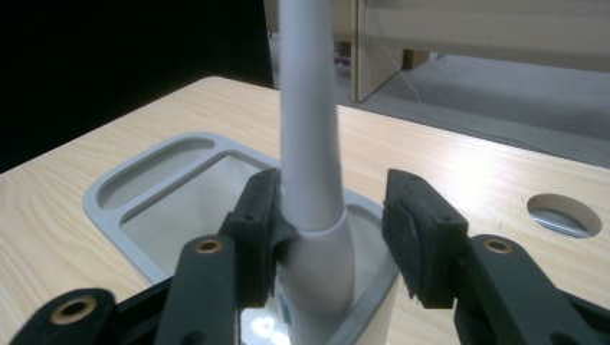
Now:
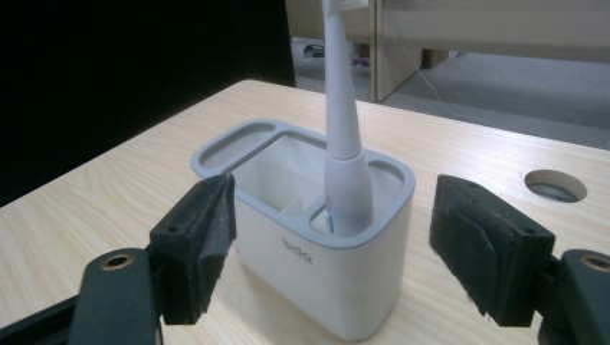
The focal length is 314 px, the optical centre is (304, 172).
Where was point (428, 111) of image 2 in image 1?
[408, 113]
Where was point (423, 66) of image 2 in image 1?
[404, 67]
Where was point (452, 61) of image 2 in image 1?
[433, 62]
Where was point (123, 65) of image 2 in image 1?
[73, 55]
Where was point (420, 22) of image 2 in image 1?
[402, 21]
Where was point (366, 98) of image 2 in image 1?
[346, 99]
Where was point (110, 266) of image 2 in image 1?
on the gripper
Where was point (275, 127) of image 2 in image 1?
[215, 144]
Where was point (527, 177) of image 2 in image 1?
[529, 202]
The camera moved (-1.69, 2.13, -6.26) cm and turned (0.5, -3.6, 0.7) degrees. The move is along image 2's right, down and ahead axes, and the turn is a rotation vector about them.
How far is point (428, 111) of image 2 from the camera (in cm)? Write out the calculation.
In image 1: (408, 113)
Lens distortion: small
With the camera's turn undone = (408, 113) rotated by (-0.5, 3.6, -0.7) degrees = (429, 113)
Parallax in y = 113 - 111 = 2 px, too small to triangulate
Estimated depth ≈ 159.8 cm
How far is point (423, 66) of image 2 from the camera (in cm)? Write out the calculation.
In image 1: (404, 67)
Lens distortion: small
With the camera's turn undone = (404, 67) rotated by (-0.5, 3.6, -0.7) degrees = (425, 66)
Parallax in x = 425 - 423 = 2 px, too small to triangulate
Estimated depth ≈ 197.2 cm
